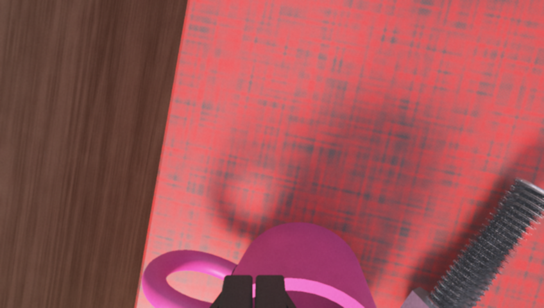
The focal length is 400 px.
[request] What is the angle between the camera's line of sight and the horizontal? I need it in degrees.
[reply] about 82 deg
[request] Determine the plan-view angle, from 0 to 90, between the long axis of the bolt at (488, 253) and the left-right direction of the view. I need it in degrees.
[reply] about 58 deg
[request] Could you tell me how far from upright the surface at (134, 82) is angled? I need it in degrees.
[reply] about 0 deg
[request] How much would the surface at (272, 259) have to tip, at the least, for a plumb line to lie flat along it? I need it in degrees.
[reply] about 2 deg
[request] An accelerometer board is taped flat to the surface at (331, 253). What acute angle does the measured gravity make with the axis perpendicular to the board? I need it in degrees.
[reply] about 88 deg
